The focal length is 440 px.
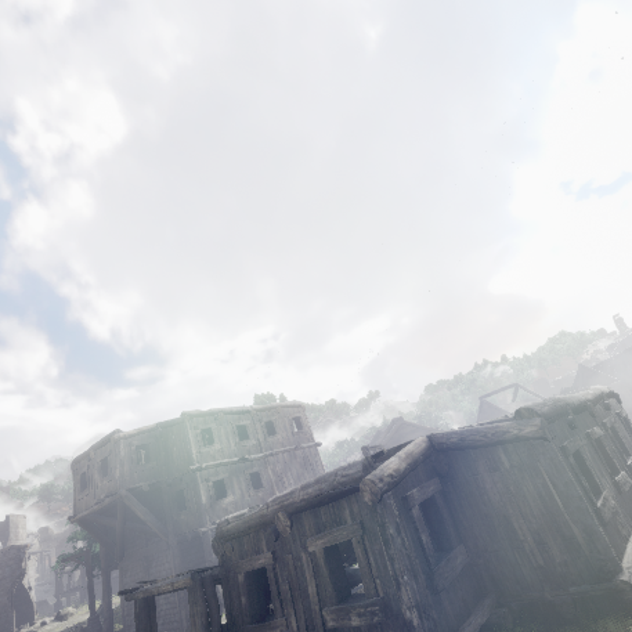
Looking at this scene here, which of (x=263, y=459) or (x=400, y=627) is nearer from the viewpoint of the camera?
(x=400, y=627)

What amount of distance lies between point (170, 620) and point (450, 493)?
1923cm

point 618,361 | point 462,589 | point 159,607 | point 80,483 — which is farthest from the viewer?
point 618,361

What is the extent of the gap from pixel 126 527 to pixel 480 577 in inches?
816

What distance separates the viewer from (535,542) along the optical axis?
299 inches

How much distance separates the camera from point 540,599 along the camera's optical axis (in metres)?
7.38

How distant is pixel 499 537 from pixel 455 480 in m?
1.26

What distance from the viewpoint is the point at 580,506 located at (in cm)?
720

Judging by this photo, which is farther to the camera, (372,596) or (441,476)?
(441,476)

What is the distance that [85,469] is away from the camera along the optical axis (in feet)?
81.1

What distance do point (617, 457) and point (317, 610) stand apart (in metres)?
8.17

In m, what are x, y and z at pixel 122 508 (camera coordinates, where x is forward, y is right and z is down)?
(22.62, -9.14, 9.28)

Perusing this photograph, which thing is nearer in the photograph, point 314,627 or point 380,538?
point 380,538

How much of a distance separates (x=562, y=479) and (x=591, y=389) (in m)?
6.41

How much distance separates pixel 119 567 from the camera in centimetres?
2511

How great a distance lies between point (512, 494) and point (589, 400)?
508cm

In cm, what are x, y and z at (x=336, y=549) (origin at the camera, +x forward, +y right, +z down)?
(818, 43, 428)

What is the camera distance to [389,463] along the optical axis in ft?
26.1

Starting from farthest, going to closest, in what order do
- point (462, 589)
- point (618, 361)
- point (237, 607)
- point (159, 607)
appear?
point (618, 361)
point (159, 607)
point (237, 607)
point (462, 589)

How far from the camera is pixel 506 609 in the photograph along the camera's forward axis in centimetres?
752

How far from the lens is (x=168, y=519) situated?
22.9m

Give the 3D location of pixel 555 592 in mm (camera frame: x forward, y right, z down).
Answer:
(7222, 4086, 4710)

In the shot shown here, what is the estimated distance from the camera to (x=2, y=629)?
39.0 m
